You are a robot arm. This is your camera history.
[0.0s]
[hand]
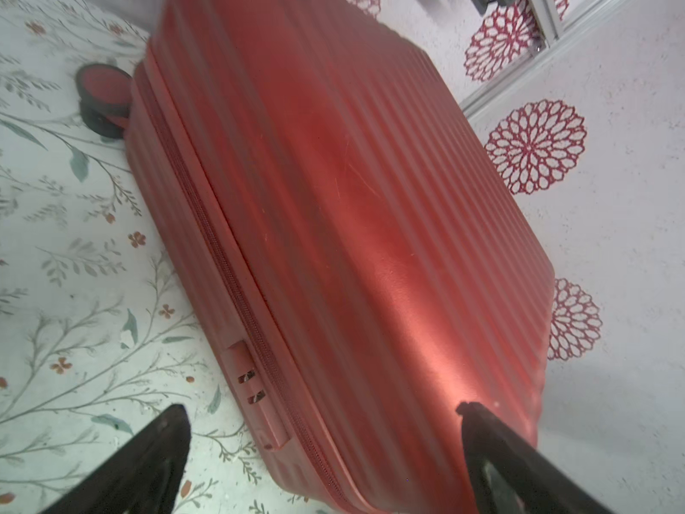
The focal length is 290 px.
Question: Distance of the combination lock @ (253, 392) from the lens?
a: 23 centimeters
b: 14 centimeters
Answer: a

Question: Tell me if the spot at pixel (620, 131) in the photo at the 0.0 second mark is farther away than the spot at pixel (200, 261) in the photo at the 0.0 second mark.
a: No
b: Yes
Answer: b

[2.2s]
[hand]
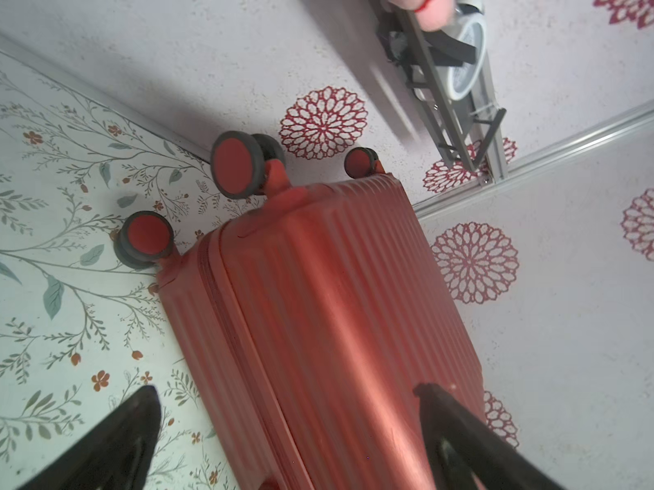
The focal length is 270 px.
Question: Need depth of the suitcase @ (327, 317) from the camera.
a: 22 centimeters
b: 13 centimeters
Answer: a

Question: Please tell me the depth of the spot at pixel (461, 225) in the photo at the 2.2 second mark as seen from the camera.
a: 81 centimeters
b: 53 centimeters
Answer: a

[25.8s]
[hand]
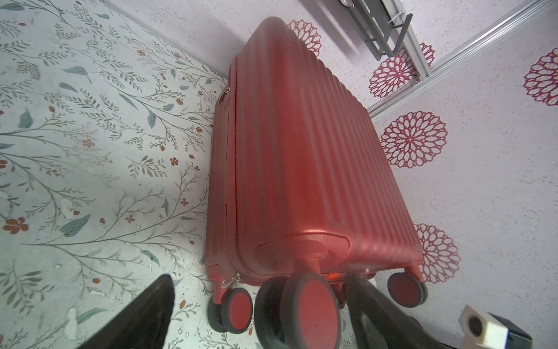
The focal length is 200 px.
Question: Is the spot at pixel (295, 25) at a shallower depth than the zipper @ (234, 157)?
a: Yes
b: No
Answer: b

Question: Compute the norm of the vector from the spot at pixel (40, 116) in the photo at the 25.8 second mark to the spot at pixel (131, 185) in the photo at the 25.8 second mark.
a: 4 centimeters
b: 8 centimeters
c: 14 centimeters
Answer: c

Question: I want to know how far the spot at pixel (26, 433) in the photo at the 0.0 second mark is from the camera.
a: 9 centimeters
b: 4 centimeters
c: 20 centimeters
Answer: c

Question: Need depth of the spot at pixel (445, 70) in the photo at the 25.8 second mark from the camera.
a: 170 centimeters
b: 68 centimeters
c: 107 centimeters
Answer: b

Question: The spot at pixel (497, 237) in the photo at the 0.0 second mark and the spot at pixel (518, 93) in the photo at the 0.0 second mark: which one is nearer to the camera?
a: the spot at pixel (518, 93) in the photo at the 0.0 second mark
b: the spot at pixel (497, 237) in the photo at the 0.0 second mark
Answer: b

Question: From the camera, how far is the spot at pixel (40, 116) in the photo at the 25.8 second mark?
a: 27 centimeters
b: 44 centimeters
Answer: a

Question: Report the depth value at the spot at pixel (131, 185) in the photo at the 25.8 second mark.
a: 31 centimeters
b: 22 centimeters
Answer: a

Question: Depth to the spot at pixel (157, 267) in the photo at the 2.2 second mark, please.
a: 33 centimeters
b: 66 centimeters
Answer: a

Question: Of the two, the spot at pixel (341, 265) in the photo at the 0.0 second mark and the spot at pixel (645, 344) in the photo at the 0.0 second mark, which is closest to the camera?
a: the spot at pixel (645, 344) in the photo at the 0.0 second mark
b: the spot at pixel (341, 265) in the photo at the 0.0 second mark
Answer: b

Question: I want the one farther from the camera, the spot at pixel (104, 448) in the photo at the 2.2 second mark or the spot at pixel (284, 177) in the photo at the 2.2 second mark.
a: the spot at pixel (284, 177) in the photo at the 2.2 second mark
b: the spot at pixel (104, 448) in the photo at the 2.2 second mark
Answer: a

